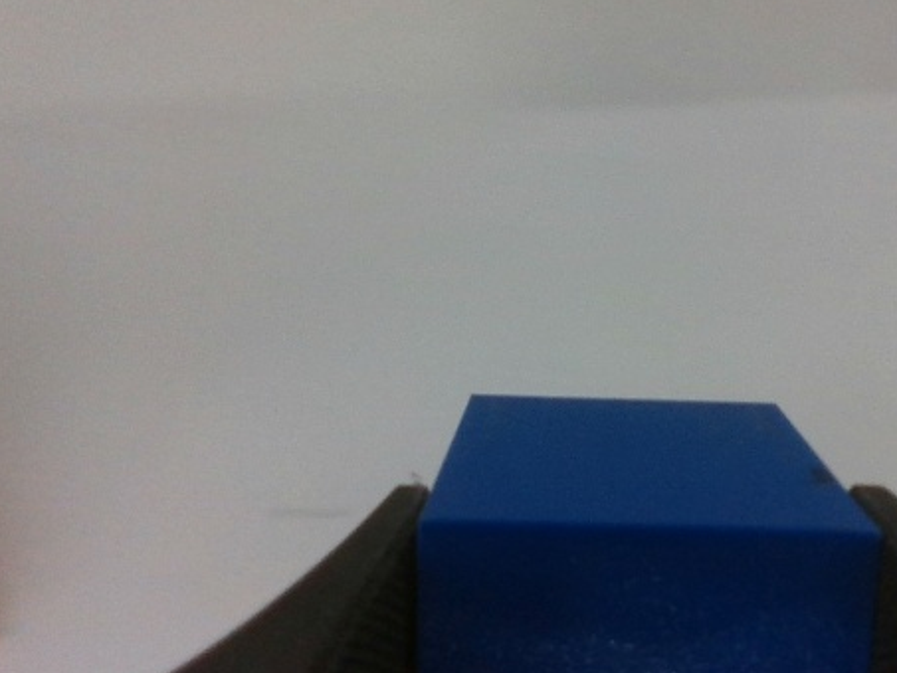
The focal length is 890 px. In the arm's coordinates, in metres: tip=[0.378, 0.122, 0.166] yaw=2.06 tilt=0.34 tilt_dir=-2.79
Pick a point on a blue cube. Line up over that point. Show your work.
Blue cube: at (650, 543)
Spot straight below the gripper: (632, 561)
Offset right in the image ≈ 0.001 m
Offset up in the image ≈ 0.003 m
Image right, in the arm's axes = (cos(yaw), sin(yaw)) = (cos(2.06), sin(2.06)) = (-0.470, 0.883)
Image up, in the arm's axes = (-sin(yaw), cos(yaw)) = (-0.883, -0.470)
Move = offset right × image right + offset up × image up = 0.001 × (-0.470, 0.883) + 0.003 × (-0.883, -0.470) = (-0.003, -0.001) m
Target = tip + move = (0.378, 0.122) + (-0.003, -0.001) = (0.375, 0.121) m
Distance to move = √((-0.003)² + (-0.001)²) = 0.003 m
Lined up already (within 0.02 m)? 0.003 < 0.02, so yes
